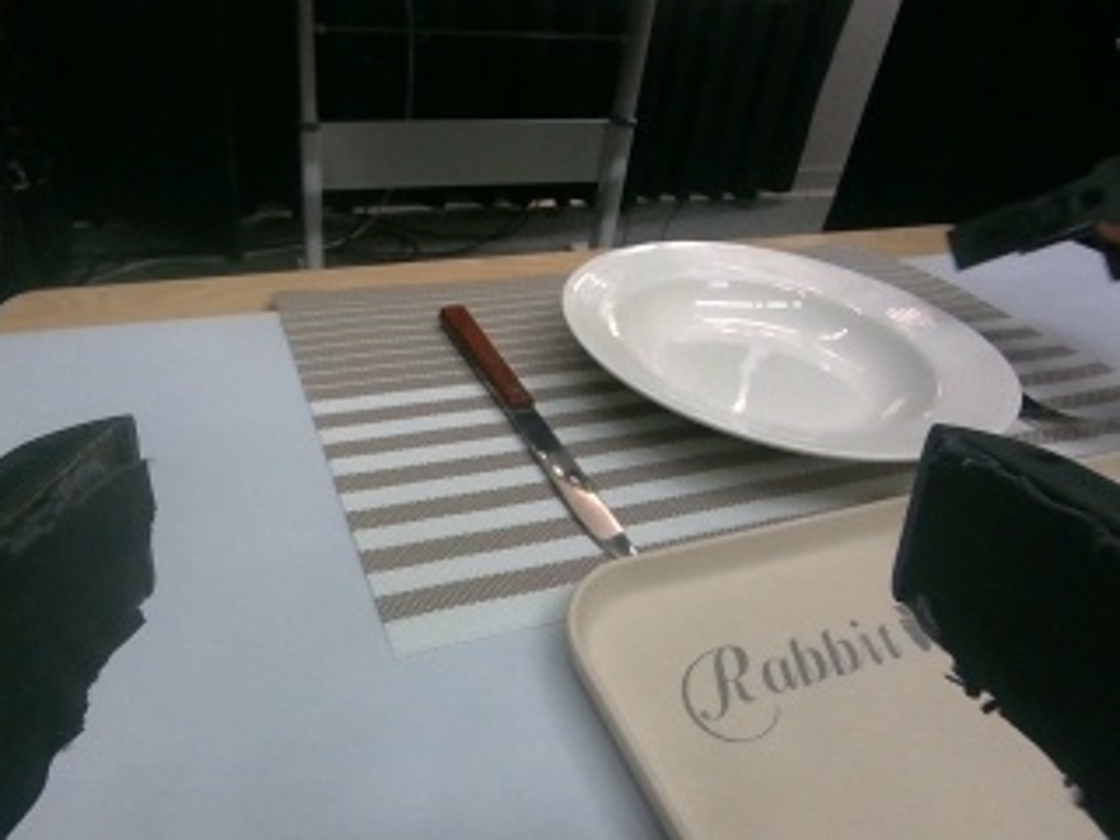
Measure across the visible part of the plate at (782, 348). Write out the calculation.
Real span ≈ 20.5 cm
Opposite edges: (566, 295), (1017, 408)
Apparent span = √((1017 − 566)² + (408 − 295)²) = 465 px
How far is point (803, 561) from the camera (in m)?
0.285
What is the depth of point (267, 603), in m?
0.256
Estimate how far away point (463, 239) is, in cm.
217.1
